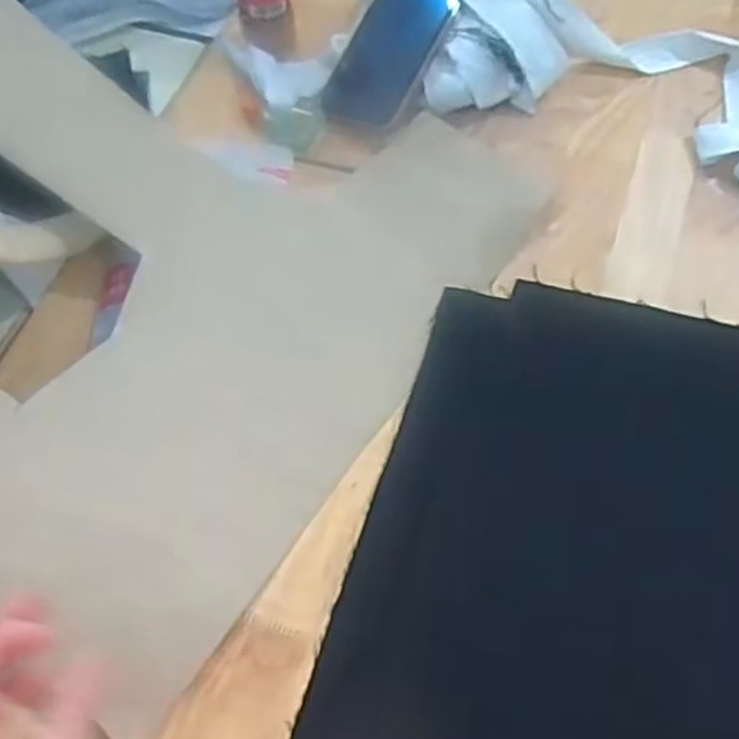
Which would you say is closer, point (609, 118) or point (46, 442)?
point (46, 442)

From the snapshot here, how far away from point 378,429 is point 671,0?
0.46 meters

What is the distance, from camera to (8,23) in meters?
0.53

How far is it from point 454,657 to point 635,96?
44.0 centimetres

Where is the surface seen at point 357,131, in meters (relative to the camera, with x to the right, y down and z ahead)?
(-0.008, -0.175, 0.602)

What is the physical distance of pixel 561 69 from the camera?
60.3 centimetres

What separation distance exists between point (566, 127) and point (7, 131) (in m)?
0.39

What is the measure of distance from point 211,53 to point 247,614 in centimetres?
44.6

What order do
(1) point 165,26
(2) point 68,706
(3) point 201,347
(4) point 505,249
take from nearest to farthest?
(2) point 68,706, (3) point 201,347, (4) point 505,249, (1) point 165,26

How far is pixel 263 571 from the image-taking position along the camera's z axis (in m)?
0.45

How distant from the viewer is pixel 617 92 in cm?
62.2

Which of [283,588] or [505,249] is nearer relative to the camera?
[283,588]

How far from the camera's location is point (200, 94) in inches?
24.82

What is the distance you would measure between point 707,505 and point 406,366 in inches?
7.55

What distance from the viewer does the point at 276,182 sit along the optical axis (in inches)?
22.76

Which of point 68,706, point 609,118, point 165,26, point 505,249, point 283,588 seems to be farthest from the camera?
point 165,26

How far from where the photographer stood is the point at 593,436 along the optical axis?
1.527 ft

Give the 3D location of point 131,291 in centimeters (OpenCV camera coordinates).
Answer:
(-14.5, -4.8, 50.4)

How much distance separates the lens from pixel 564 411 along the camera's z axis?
1.571ft

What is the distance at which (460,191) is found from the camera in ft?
1.88

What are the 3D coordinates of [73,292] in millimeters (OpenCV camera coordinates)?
(-196, -51, 550)

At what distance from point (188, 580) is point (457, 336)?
21.8cm

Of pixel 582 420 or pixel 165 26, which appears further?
pixel 165 26
